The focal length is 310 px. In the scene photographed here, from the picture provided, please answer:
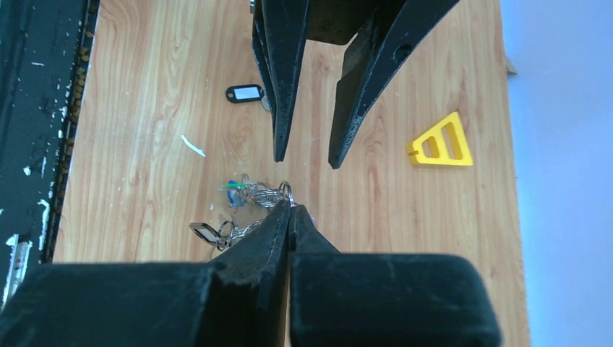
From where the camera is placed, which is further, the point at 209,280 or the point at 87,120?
the point at 87,120

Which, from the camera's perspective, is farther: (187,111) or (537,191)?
(537,191)

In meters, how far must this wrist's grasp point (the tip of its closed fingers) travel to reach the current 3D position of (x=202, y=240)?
0.224

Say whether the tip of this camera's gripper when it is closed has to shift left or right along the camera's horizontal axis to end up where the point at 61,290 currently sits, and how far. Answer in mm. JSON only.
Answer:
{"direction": "left", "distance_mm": 20}

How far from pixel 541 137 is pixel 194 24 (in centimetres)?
62.9

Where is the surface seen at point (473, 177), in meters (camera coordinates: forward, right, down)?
(0.546, 0.302, 0.010)

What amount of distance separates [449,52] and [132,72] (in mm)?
528

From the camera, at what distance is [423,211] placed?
0.483 m

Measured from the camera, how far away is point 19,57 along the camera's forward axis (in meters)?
0.293

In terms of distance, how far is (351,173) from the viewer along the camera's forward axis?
0.437 metres

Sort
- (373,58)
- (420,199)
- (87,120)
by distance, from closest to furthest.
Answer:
(373,58)
(87,120)
(420,199)

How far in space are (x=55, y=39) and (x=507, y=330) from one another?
75.2 centimetres

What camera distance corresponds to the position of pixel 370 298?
31 millimetres

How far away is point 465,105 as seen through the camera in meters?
0.568

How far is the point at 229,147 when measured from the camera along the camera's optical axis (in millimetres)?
367

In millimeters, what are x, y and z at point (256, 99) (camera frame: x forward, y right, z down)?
(388, -59, -90)

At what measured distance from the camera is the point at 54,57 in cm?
30.6

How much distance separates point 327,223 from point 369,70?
284 millimetres

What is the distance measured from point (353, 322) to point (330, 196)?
1.274 feet

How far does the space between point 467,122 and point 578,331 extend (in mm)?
387

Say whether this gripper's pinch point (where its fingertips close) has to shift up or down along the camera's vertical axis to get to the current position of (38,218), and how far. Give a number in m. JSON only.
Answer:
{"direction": "down", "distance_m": 0.025}

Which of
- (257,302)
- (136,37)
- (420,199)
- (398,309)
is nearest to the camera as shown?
(398,309)

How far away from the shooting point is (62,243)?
28.6 centimetres

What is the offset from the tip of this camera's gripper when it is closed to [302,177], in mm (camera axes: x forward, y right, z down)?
(254, 5, -11)

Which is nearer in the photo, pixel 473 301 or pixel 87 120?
pixel 473 301

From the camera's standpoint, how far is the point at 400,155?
48.1 cm

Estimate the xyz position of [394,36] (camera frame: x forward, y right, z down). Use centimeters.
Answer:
(13.5, 4.0, -5.9)
